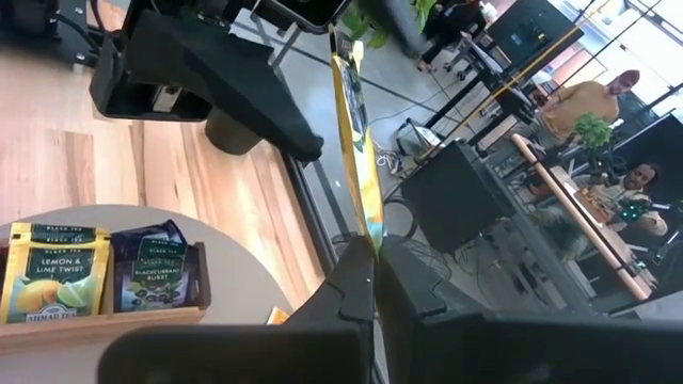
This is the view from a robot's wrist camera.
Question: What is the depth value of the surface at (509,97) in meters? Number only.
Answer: 2.7

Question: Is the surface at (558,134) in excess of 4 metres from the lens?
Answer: Nope

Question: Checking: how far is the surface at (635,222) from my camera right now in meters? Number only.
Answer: 2.6

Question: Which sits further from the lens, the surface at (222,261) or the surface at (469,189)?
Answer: surface at (469,189)

